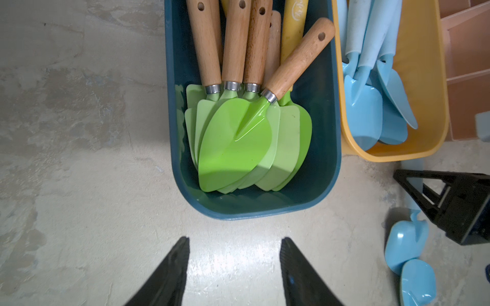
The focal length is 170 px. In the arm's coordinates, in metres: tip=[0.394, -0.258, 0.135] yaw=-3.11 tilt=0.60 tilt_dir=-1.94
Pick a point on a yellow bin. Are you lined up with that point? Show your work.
Yellow bin: at (419, 66)
Where the gripper would land if lowered vertically: (222, 218)
Offset right in the picture ≈ 0.270 m
Offset up in the picture ≈ 0.163 m
Picture right, in the arm's axes = (cos(yaw), sin(yaw)) = (cos(-3.11), sin(-3.11)) = (-1.000, -0.032)
Picture up, in the arm's axes = (-sin(yaw), cos(yaw)) = (0.032, -1.000)
Move = offset right * picture right + offset up * picture up = 0.270 * (-1.000, -0.032) + 0.163 * (0.032, -1.000) = (-0.265, -0.172) m
New position = tip + move = (0.394, -0.258) + (-0.265, -0.172) = (0.129, -0.430) m
Length of the move = sqrt((-0.265)^2 + (-0.172)^2) = 0.316 m
Lined up (within 0.02 m)? 0.316 >= 0.02, so no
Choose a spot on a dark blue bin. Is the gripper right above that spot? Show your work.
Dark blue bin: at (315, 92)
Where the gripper would land if lowered vertically: (222, 218)
Offset right in the picture ≈ 0.111 m
Offset up in the picture ≈ 0.118 m
Picture right, in the arm's axes = (cos(yaw), sin(yaw)) = (cos(-3.11), sin(-3.11)) = (-1.000, -0.032)
Picture up, in the arm's axes = (-sin(yaw), cos(yaw)) = (0.032, -1.000)
Move = offset right * picture right + offset up * picture up = 0.111 * (-1.000, -0.032) + 0.118 * (0.032, -1.000) = (-0.107, -0.122) m
New position = tip + move = (0.394, -0.258) + (-0.107, -0.122) = (0.287, -0.380) m
Length of the move = sqrt((-0.107)^2 + (-0.122)^2) = 0.162 m
Lined up (within 0.02 m)? 0.162 >= 0.02, so no
